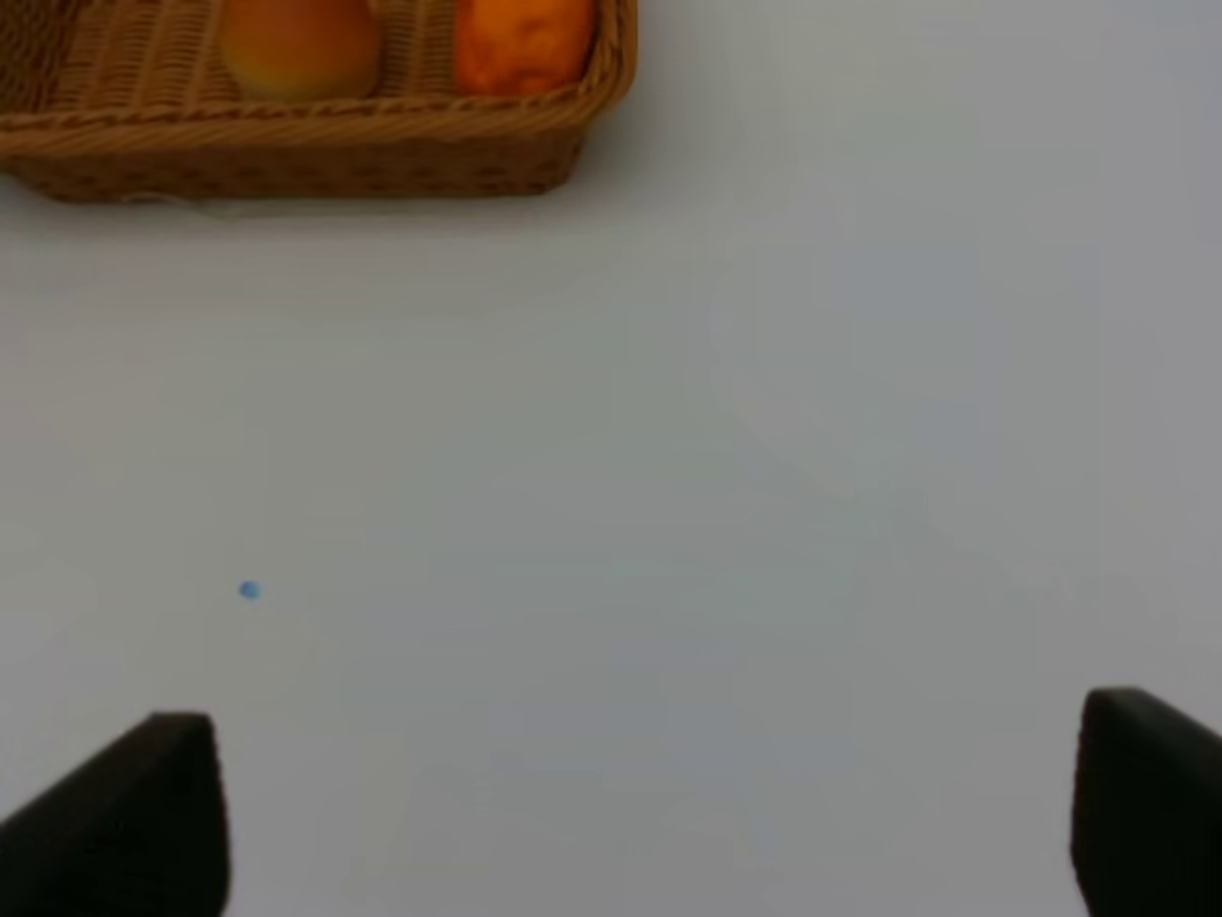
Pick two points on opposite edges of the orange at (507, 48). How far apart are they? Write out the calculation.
Real size ≈ 5.4 cm
Edges: (455, 48), (590, 48)
Size in pixels = 590 − 455 = 135 px
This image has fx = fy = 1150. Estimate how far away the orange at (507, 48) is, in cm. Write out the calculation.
Distance from the camera = focal length × real size / size in pixels = 1150 × 5.4 / 135 = 46.0 cm
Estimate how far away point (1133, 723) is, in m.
0.106
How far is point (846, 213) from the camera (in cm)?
48.6
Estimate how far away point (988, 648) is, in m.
0.382
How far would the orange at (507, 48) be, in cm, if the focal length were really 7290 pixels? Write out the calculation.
Distance from the camera = focal length × real size / size in pixels = 7290 × 5.4 / 135 = 291.6 cm
